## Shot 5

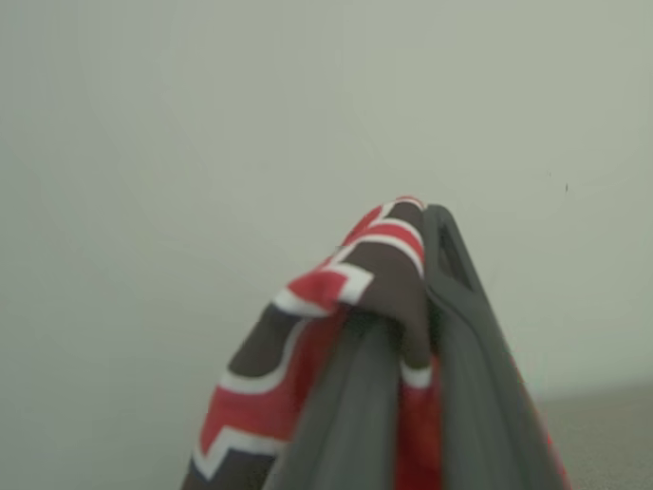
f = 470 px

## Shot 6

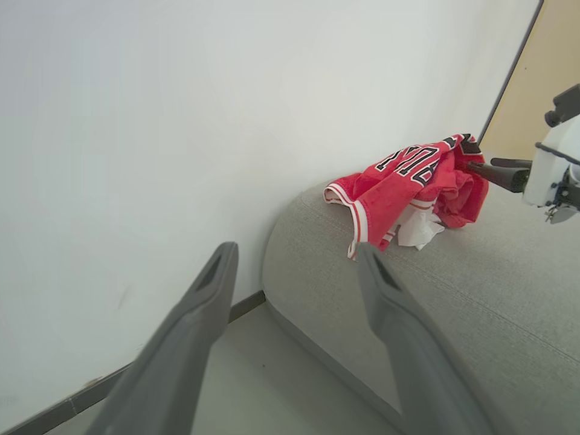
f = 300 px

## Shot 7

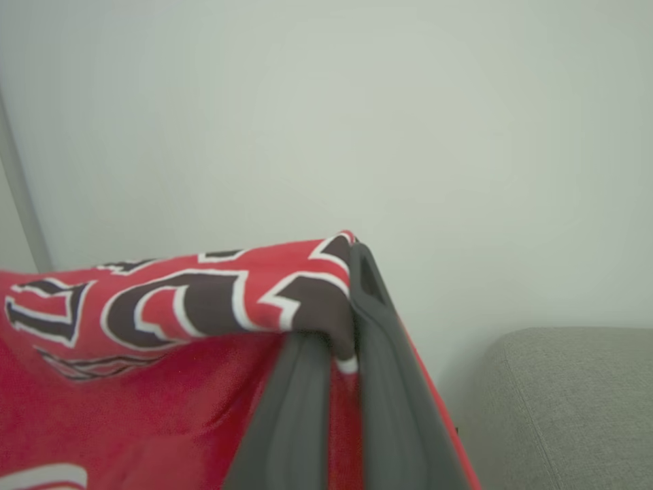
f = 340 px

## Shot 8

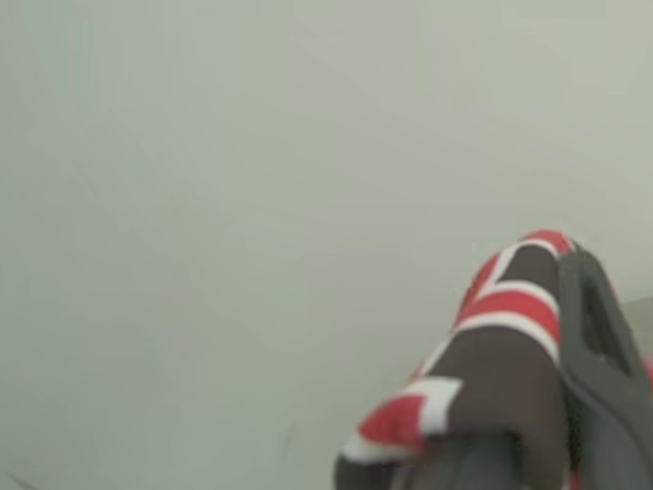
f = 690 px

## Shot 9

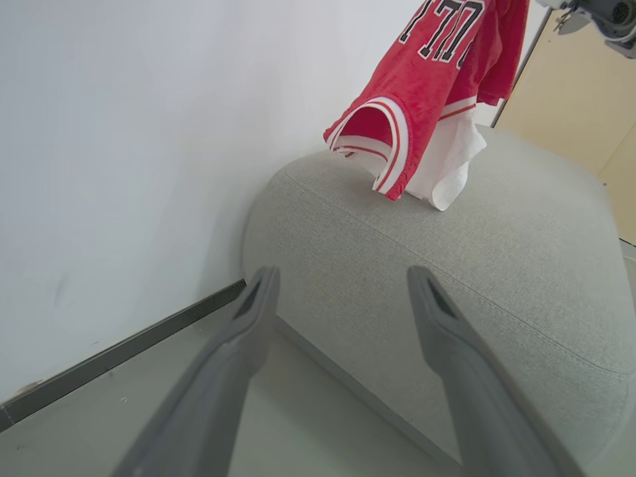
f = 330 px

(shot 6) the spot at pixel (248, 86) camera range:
407 mm
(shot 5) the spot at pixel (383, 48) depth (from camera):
426 mm
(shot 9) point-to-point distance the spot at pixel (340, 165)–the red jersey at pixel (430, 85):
188 mm
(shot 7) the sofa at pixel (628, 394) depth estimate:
331 mm
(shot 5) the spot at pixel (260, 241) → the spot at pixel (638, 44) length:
448 mm
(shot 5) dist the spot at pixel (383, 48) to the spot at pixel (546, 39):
170 mm
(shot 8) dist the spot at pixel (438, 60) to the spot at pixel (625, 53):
152 mm
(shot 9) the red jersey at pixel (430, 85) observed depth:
324 mm
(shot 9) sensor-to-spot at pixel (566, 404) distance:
304 mm
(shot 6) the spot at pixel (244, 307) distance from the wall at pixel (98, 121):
488 mm
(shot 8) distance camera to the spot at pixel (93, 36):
586 mm
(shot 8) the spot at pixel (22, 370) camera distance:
714 mm
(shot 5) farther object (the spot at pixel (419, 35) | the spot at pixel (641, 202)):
The spot at pixel (641, 202)
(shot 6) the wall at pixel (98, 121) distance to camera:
304 mm
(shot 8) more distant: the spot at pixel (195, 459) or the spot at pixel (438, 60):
The spot at pixel (195, 459)
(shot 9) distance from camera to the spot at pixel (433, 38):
322 mm
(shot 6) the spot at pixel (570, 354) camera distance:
295 mm
